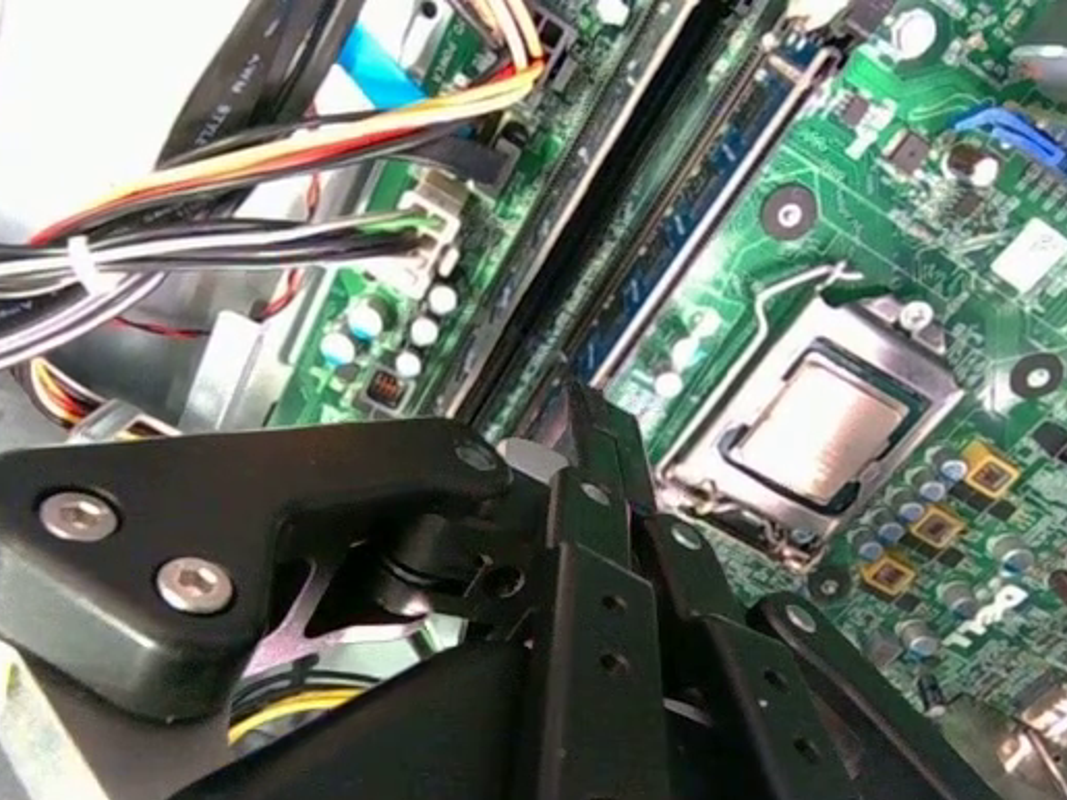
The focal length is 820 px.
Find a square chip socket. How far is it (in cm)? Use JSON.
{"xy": [802, 436], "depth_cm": 19.9}
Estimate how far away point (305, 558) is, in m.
0.10
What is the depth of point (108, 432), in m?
0.18
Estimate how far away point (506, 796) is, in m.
0.07
